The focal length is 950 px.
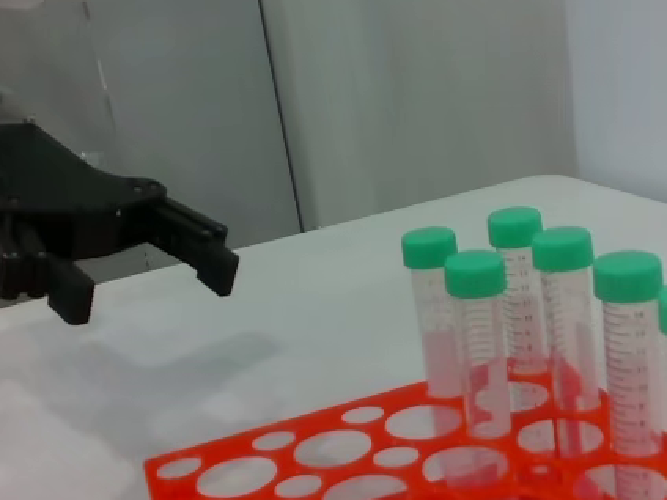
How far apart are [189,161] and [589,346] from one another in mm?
2058

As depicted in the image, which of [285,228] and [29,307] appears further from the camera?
[285,228]

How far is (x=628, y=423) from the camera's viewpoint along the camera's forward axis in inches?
11.84

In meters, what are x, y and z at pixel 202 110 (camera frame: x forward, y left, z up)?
(2.288, 0.318, 0.337)

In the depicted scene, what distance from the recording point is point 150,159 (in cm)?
228.6

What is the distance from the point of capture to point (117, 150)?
7.389 feet

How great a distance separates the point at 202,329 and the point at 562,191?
1.250 feet

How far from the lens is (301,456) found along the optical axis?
335 millimetres

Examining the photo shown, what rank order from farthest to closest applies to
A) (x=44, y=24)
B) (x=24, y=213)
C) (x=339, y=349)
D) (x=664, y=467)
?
(x=44, y=24)
(x=339, y=349)
(x=24, y=213)
(x=664, y=467)

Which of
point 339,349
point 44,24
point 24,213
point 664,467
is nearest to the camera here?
point 664,467

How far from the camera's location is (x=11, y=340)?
0.682 metres

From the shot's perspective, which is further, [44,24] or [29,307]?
[44,24]

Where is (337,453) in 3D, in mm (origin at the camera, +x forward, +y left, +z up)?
(346, -1, -73)

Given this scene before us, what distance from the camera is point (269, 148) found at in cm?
236.3

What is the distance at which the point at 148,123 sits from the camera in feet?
7.412

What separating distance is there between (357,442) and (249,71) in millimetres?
2013

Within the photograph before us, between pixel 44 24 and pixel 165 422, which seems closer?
pixel 165 422

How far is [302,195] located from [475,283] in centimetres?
204.7

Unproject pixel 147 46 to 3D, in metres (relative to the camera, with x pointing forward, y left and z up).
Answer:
(2.199, 0.433, 0.474)

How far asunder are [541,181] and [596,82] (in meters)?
0.106

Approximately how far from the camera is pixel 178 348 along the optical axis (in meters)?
0.631

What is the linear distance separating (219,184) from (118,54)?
1.311 feet

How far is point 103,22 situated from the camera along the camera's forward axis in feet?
7.056
